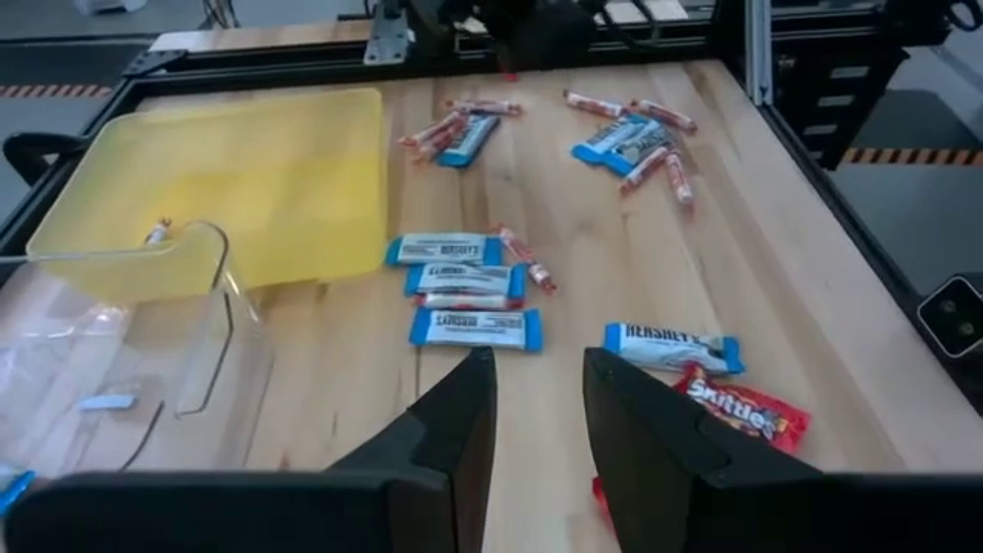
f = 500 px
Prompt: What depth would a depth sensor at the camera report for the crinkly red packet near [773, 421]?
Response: 30.7 centimeters, roughly.

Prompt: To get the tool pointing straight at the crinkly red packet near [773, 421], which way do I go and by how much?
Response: Translate 16.2 centimeters right and 13.2 centimeters down.

